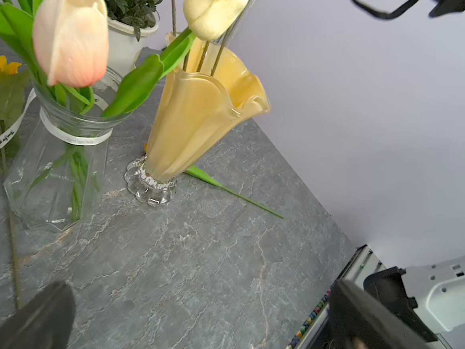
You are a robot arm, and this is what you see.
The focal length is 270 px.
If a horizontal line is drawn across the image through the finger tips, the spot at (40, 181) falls above it.
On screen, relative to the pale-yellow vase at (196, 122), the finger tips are lower.
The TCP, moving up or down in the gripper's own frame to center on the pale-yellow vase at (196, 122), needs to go 37 mm down.
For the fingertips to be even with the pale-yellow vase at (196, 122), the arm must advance 233 mm.
